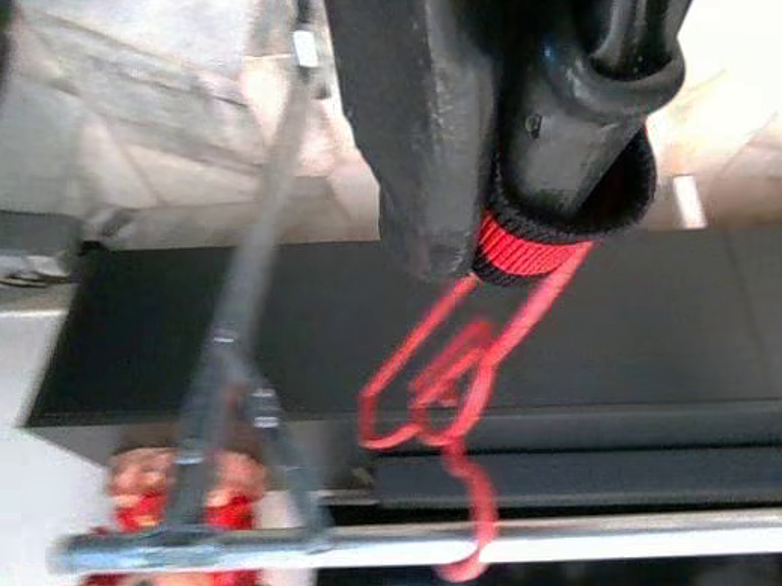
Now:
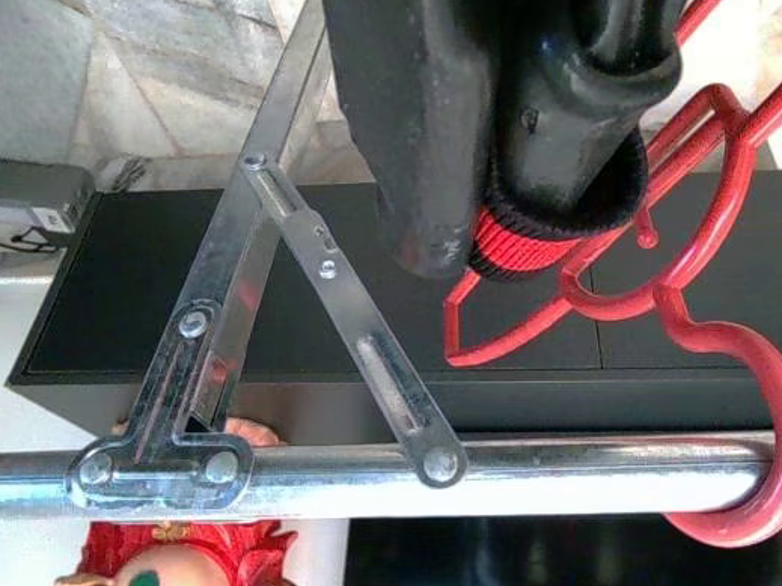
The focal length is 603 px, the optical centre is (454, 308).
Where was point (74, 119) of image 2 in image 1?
[65, 177]
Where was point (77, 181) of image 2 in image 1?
[69, 230]
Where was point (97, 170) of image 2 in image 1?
[85, 218]
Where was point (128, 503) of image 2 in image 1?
[166, 565]
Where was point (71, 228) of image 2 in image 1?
[64, 272]
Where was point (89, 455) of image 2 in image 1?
[142, 538]
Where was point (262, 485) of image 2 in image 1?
[238, 554]
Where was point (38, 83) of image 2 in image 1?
[33, 150]
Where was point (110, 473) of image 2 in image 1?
[155, 548]
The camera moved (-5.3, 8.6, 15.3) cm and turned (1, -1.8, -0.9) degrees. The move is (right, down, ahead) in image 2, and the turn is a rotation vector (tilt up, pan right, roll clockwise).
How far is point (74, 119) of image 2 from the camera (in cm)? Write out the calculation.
In image 1: (65, 177)
Lens distortion: small
Corrected for the turn = (65, 177) rotated by (-1, 1.8, 0.9) degrees = (95, 185)
Shift in y = 185 - 119 = 66 px
Pixels from centre = 185 - 308 = -123 px
Depth = (focal length * move down - pixels from centre * move ahead) / shift = (603 * 8.6 - (-123) * 15.3) / 66 = (5185.8 - (-1881.9)) / 66 = 7067.7 / 66 = 107.1 cm
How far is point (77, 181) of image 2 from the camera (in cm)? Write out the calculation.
In image 1: (69, 230)
Lens distortion: small
Corrected for the turn = (69, 230) rotated by (-1, 1.8, 0.9) degrees = (97, 236)
Shift in y = 236 - 181 = 55 px
Pixels from centre = 236 - 308 = -72 px
Depth = (focal length * move down - pixels from centre * move ahead) / shift = (603 * 8.6 - (-72) * 15.3) / 55 = (5185.8 - (-1101.6)) / 55 = 6287.4 / 55 = 114.3 cm
